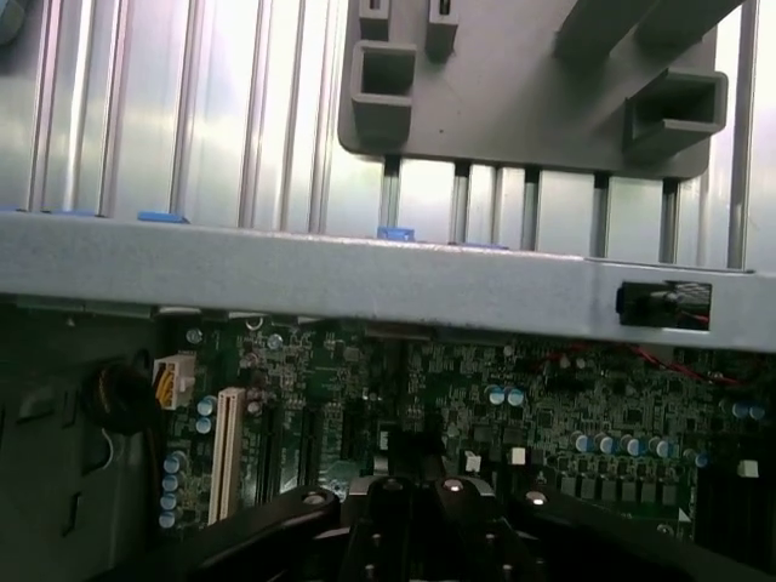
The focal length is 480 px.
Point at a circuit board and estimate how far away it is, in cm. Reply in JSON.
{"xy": [612, 424], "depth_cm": 24.5}
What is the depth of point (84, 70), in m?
0.268
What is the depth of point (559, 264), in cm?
9.6
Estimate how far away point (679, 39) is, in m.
0.263
